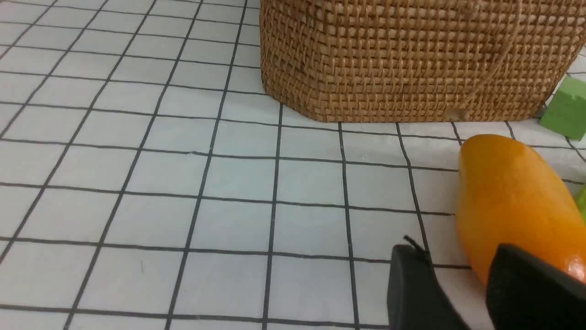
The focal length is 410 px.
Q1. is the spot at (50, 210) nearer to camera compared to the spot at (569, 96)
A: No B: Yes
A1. B

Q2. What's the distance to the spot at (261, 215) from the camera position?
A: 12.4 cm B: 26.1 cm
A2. B

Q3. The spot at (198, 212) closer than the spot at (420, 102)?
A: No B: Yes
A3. B

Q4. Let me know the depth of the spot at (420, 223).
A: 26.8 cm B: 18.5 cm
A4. A

